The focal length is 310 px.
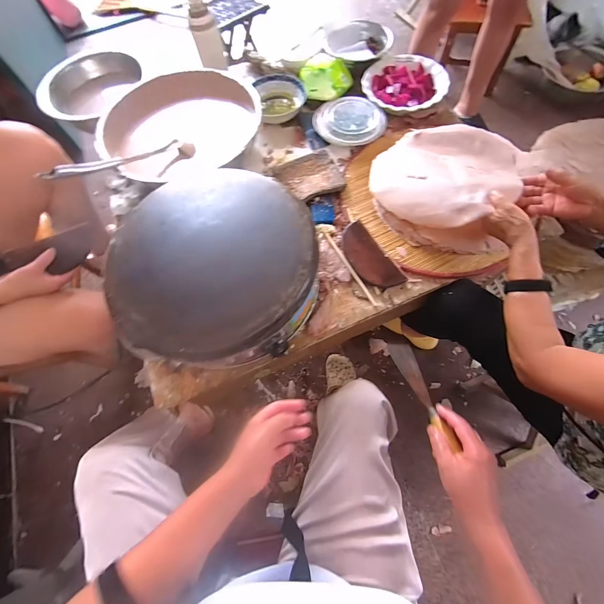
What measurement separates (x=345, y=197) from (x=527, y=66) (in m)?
1.566

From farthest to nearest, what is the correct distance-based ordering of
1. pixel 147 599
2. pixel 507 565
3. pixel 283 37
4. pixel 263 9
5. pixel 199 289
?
pixel 283 37 > pixel 263 9 > pixel 199 289 > pixel 507 565 > pixel 147 599

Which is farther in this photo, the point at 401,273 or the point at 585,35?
the point at 585,35

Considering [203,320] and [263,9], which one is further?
[263,9]

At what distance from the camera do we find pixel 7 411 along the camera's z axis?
40.47 inches

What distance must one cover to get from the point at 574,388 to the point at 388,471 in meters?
0.292

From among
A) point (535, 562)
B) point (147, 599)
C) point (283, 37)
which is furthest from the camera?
point (283, 37)

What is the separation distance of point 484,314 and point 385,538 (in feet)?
1.536

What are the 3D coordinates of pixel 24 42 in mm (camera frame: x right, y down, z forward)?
(-1338, -1248, 1470)

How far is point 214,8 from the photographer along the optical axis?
1.365 metres

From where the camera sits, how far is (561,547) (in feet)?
2.649

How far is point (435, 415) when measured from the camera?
44.6cm

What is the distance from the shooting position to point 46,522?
92.4 centimetres

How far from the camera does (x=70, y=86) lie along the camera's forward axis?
2.769 feet

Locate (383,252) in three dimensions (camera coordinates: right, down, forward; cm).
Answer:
(17.2, -10.6, 64.5)

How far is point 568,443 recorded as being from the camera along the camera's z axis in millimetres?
579

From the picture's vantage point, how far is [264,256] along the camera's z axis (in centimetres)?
51.7

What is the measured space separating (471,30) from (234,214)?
141.5 cm

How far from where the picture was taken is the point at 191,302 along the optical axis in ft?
1.625

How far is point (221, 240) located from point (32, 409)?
102.3cm

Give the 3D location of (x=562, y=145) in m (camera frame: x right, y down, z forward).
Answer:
(0.649, -0.389, 0.762)

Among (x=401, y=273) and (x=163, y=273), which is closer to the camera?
(x=163, y=273)

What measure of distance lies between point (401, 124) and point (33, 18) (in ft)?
6.787
